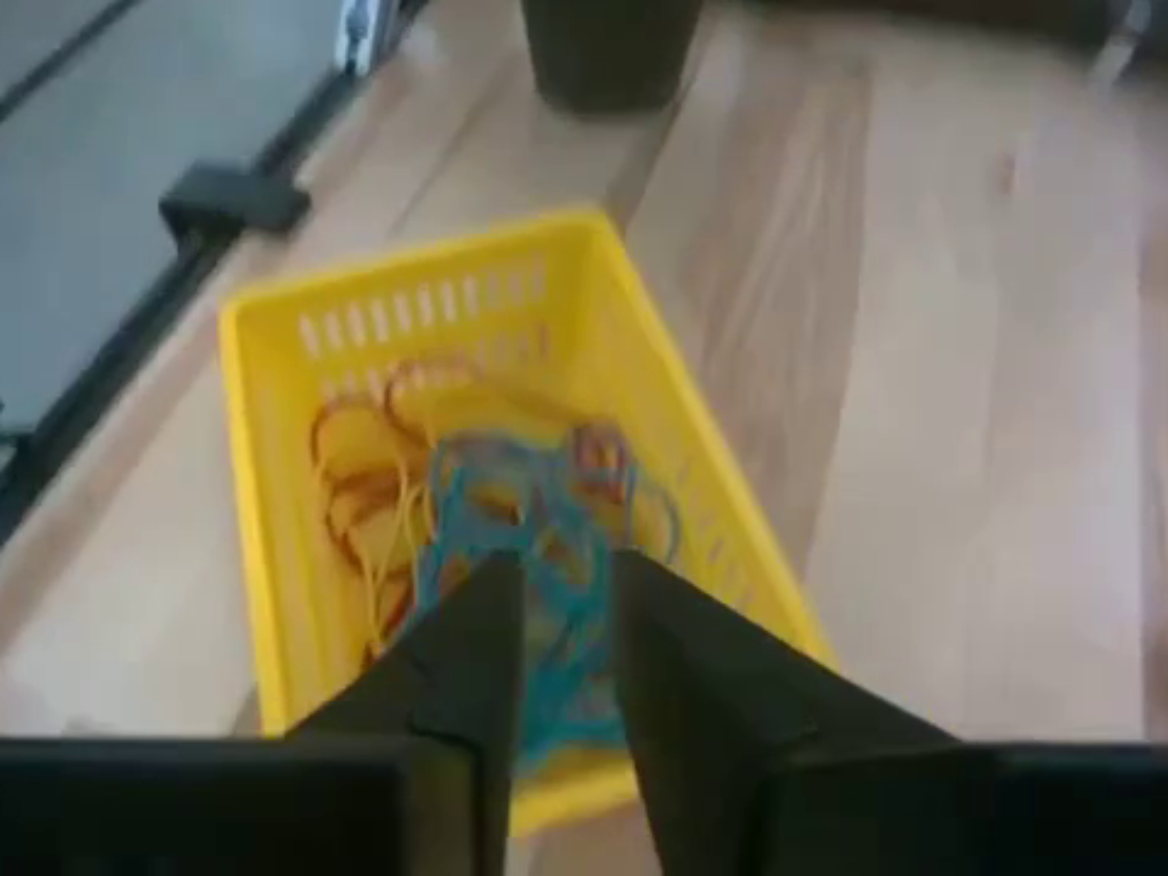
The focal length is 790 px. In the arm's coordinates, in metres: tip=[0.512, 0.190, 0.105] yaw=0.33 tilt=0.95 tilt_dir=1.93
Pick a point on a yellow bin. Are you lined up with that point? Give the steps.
Yellow bin: pixel (524, 295)
Going straight down, the gripper lands at: (553, 738)
Gap right in the picture ~ -0.004 m
Gap up in the picture ~ 0.129 m
Picture right, in the arm's axes = (cos(yaw), sin(yaw)) = (cos(0.33), sin(0.33)) = (0.946, 0.324)
Picture up, in the arm's axes = (-sin(yaw), cos(yaw)) = (-0.324, 0.946)
Move = gap right * picture right + gap up * picture up = -0.004 * (0.946, 0.324) + 0.129 * (-0.324, 0.946) = (-0.046, 0.121) m
Goal = tip + move = (0.512, 0.190) + (-0.046, 0.121) = (0.466, 0.311) m
Length of the move = sqrt((-0.046)**2 + 0.121**2) = 0.129 m
Lined up (within 0.02 m)? 0.129 >= 0.02, so no
